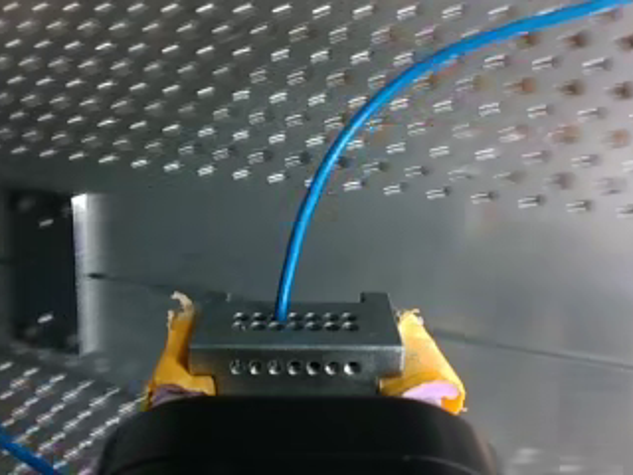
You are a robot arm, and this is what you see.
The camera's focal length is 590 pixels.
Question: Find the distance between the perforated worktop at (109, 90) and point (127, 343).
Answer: ~14.5 centimetres

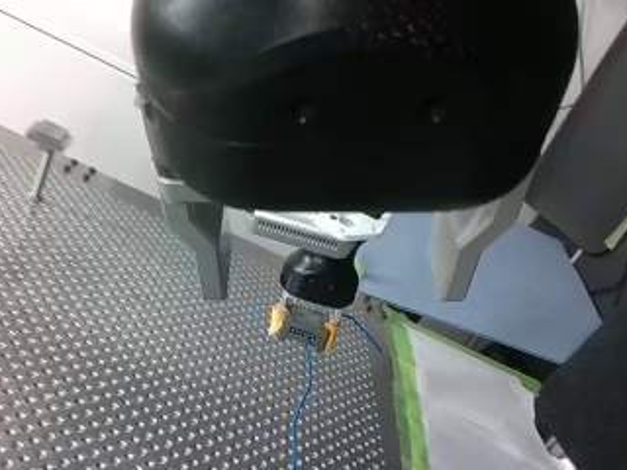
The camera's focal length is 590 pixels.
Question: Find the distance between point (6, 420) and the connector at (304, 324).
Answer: ~27.4 centimetres

